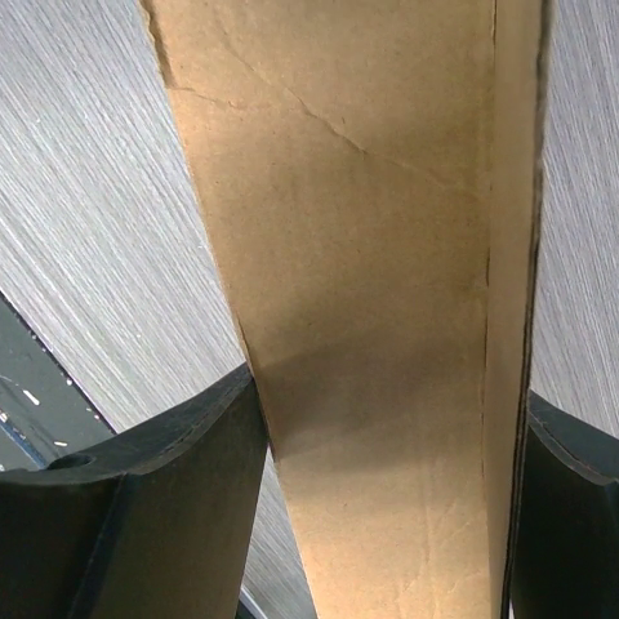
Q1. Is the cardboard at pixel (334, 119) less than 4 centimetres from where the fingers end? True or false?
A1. false

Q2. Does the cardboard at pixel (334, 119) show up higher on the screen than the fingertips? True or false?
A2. true

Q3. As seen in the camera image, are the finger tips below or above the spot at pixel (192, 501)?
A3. above

